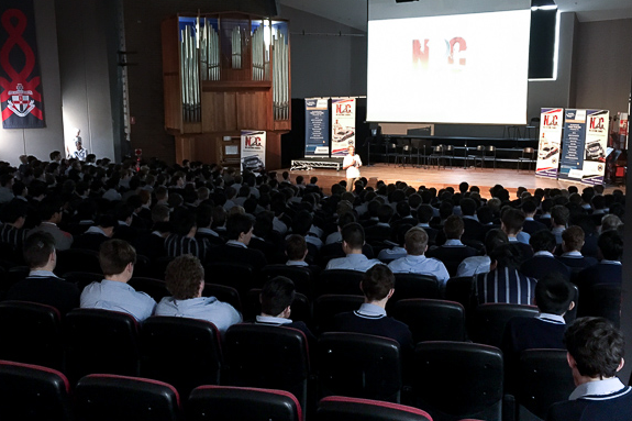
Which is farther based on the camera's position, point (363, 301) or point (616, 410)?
point (363, 301)

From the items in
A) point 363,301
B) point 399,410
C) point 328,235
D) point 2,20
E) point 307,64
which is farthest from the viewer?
point 307,64

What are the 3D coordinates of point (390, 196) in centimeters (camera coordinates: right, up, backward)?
(107, 20, -890)

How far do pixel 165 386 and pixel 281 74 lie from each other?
620 inches

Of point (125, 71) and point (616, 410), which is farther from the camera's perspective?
point (125, 71)

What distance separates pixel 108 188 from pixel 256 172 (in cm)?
700

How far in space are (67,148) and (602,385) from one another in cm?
1555

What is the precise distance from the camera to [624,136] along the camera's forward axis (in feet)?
49.6

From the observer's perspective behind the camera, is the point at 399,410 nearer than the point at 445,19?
Yes

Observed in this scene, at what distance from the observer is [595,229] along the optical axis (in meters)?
6.47

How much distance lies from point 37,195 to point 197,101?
27.4 feet

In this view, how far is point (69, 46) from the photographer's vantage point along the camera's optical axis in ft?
51.7

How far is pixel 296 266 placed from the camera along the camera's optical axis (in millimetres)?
4712

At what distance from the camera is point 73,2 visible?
50.4 feet

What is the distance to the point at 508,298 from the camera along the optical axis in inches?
165

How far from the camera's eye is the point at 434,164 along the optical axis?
18382 millimetres

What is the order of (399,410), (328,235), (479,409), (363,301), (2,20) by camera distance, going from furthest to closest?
(2,20), (328,235), (363,301), (479,409), (399,410)

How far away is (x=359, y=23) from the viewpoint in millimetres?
21516

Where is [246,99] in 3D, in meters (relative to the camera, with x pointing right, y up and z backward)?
(-1.91, 3.06, -17.18)

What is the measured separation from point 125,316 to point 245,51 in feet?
46.8

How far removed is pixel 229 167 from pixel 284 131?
2187 mm

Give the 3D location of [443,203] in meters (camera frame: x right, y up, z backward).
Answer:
(1.55, 0.08, -7.61)

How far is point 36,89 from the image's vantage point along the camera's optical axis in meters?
14.8
